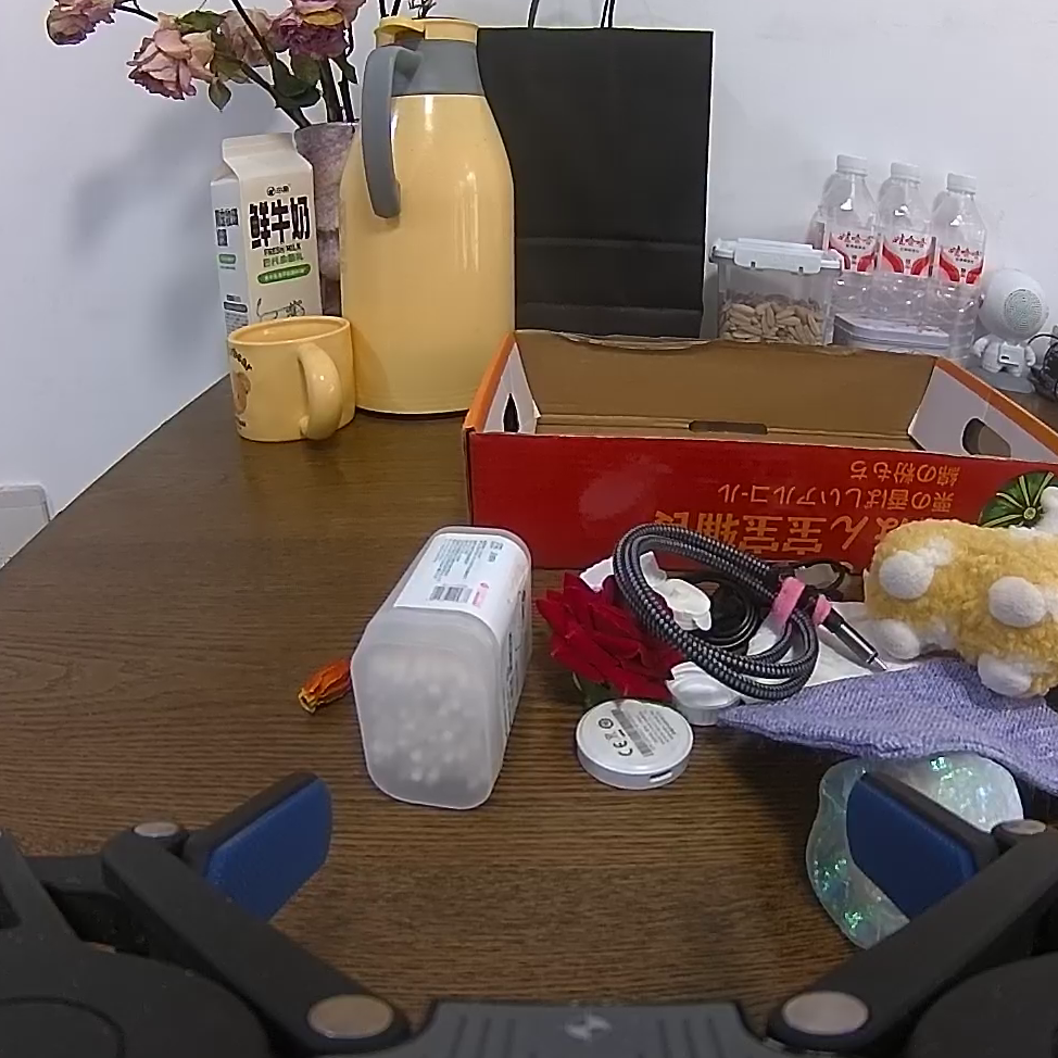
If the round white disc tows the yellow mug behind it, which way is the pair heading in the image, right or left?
right
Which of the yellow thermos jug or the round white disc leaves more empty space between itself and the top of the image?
the round white disc
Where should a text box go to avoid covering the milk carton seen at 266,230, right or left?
right
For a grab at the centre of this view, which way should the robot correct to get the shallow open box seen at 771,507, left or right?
right
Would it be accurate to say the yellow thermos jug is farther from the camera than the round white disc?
yes
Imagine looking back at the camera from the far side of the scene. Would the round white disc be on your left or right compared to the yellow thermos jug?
left
